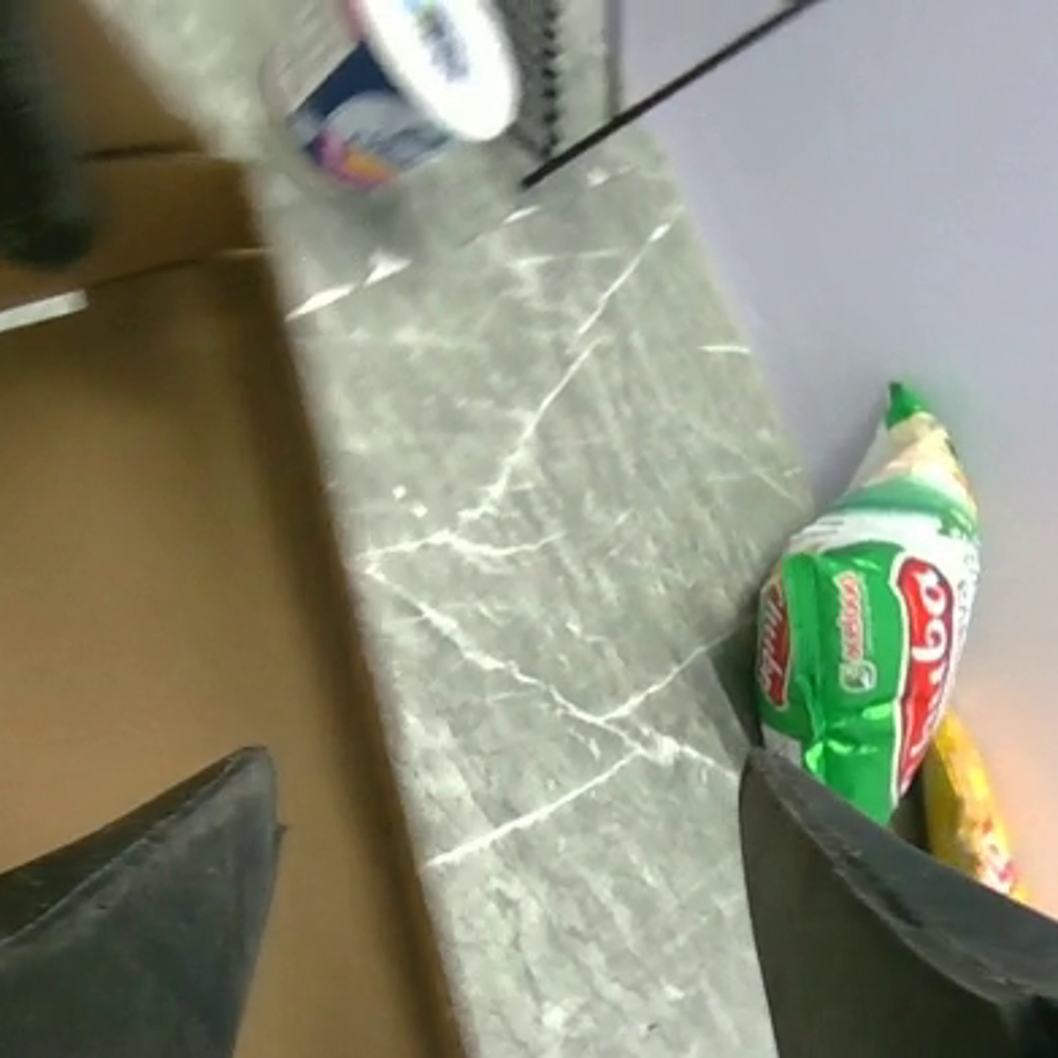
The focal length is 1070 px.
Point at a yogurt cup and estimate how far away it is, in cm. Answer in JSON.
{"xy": [374, 82], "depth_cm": 32.7}
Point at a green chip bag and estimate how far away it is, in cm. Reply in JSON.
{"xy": [867, 596], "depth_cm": 46.0}
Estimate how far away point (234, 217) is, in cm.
18.0
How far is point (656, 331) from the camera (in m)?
0.556
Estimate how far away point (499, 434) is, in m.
0.429
